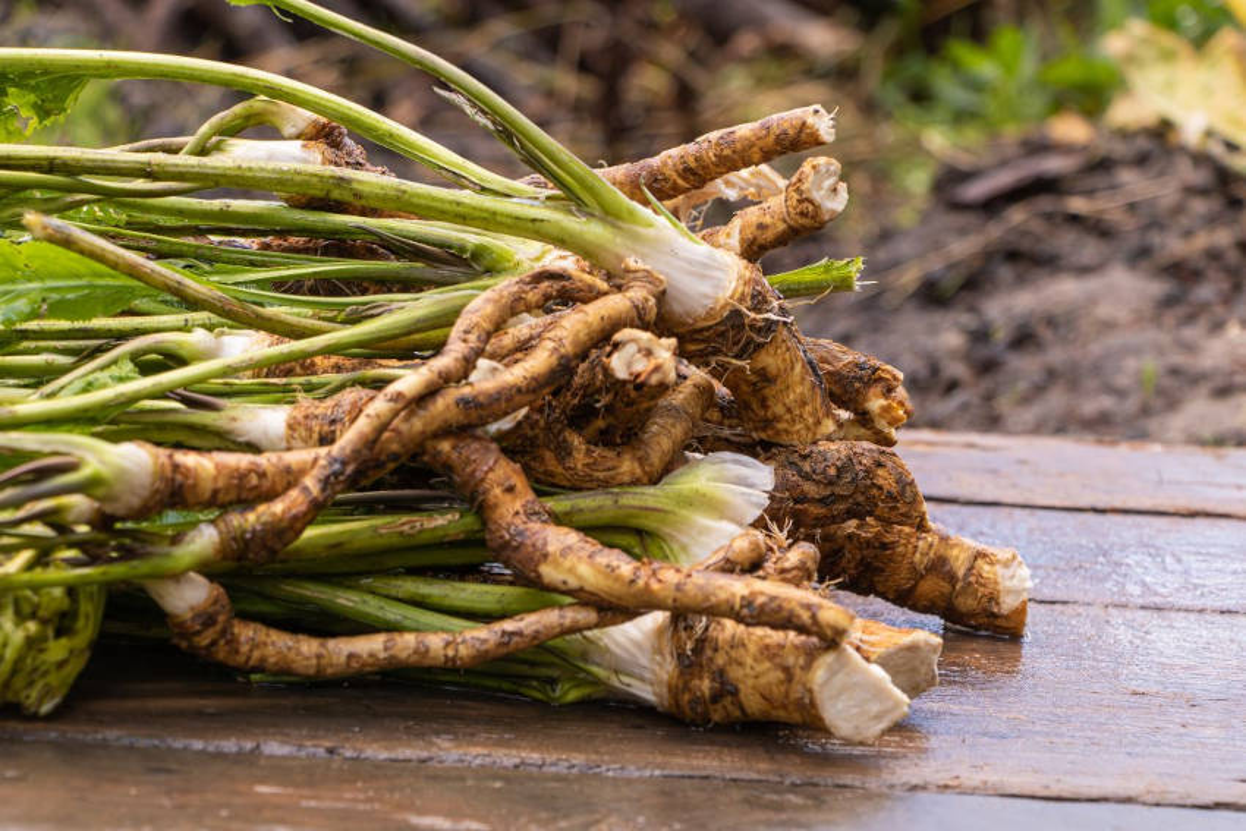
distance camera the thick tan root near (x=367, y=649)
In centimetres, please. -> 77.9cm
